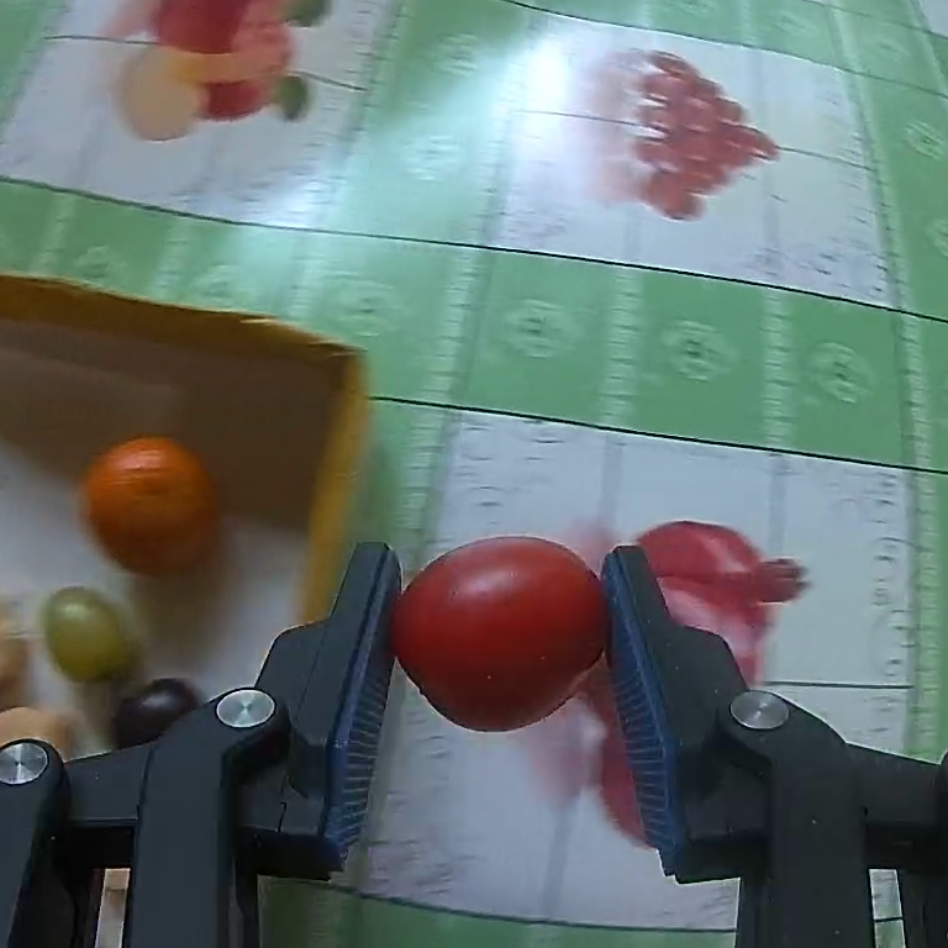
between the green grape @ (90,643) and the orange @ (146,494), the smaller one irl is the green grape.
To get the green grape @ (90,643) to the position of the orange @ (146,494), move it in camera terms 0.017 meters right, 0.038 meters up and 0.007 meters forward.
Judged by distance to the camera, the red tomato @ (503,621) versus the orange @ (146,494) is closer.
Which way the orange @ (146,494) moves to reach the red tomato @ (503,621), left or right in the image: right.
